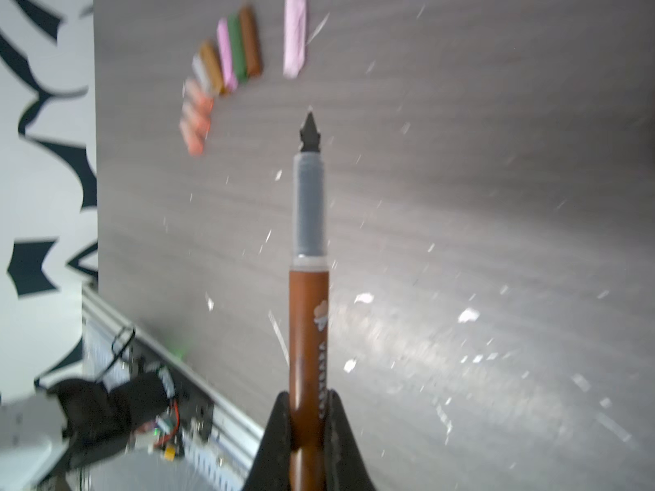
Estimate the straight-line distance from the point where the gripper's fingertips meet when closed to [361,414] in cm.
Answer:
17.8

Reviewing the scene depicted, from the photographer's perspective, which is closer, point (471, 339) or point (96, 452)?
point (471, 339)

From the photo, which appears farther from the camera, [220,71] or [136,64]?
[136,64]

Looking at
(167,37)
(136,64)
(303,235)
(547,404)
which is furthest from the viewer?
(136,64)

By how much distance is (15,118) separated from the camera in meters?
0.407

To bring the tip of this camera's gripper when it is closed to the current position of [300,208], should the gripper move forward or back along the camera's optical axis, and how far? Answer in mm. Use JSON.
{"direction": "back", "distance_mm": 20}

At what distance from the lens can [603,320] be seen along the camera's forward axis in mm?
164

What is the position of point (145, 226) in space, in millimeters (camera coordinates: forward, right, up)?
(399, -274, 26)

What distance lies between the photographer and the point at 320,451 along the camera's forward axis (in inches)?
2.76

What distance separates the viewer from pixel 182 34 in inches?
12.61

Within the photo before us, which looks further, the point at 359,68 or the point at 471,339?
the point at 359,68

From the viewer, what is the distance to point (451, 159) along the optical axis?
193mm

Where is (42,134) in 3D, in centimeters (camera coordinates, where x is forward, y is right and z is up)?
(43.7, -48.2, 17.6)

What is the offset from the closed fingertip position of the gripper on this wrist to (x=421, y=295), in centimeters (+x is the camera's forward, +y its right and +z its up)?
(11.7, 7.5, 1.6)

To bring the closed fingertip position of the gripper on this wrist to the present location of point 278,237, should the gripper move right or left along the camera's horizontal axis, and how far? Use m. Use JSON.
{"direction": "left", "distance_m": 0.045}

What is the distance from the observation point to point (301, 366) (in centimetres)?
7.4

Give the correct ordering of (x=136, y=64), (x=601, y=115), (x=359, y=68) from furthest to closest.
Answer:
(x=136, y=64) → (x=359, y=68) → (x=601, y=115)

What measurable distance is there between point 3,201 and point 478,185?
0.669m

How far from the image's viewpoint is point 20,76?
40.2 centimetres

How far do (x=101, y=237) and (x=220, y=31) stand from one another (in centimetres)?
41.5

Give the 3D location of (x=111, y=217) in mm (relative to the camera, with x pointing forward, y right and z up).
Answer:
(454, -375, 46)

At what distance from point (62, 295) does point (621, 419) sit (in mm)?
768

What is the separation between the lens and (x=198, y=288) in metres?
0.347

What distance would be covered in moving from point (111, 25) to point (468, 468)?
0.660 m

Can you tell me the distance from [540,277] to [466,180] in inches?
2.80

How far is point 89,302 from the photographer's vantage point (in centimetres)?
52.3

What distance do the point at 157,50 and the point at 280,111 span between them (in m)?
0.231
